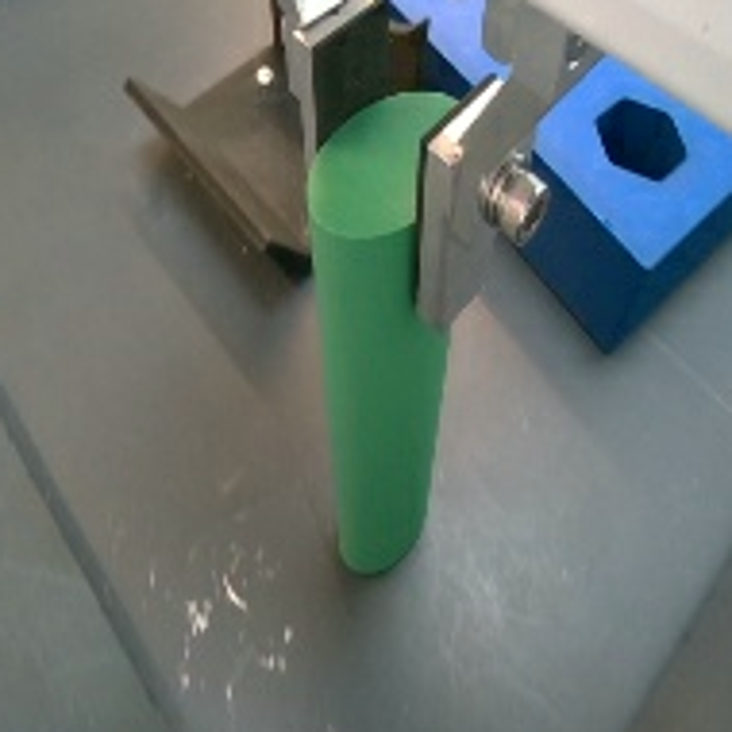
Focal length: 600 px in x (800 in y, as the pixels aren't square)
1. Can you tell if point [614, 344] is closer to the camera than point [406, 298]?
No.
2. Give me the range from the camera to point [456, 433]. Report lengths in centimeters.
27.4
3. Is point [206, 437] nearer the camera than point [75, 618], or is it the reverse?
point [75, 618]
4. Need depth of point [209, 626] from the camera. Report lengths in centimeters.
23.8
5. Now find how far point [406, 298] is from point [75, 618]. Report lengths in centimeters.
16.0
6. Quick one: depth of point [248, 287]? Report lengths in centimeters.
30.6
